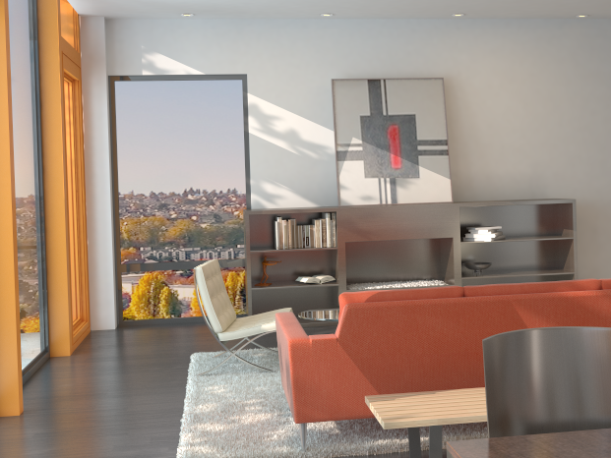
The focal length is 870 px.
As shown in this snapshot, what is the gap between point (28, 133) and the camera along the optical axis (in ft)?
23.4

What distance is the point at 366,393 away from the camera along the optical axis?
4527mm

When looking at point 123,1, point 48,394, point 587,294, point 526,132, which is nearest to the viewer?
point 587,294

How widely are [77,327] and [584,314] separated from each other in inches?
208

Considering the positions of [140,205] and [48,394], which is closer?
[48,394]

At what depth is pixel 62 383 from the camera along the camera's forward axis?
6.57 m

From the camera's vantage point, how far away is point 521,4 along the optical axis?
8.58m

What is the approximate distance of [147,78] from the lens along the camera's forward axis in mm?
9051

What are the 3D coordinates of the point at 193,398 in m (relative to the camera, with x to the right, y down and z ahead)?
(-0.72, 1.10, 5.77)

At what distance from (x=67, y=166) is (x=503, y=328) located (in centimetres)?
521

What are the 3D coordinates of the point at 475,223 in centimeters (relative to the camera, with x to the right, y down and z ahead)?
(183, -6, 928)

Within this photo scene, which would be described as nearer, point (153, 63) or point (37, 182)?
point (37, 182)

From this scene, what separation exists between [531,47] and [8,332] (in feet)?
20.7

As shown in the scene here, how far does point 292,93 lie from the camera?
9162 millimetres

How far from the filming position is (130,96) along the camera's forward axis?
9074 millimetres

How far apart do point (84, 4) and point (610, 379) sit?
688 centimetres

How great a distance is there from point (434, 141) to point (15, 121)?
4.28m

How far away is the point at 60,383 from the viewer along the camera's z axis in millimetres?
6569

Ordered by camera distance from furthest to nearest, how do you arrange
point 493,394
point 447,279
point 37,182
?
point 447,279 > point 37,182 > point 493,394

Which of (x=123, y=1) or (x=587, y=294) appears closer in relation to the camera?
(x=587, y=294)

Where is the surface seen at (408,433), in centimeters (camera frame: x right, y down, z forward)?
(51, 101, 433)

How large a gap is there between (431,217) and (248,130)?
2.13m

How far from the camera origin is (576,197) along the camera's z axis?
31.3 feet
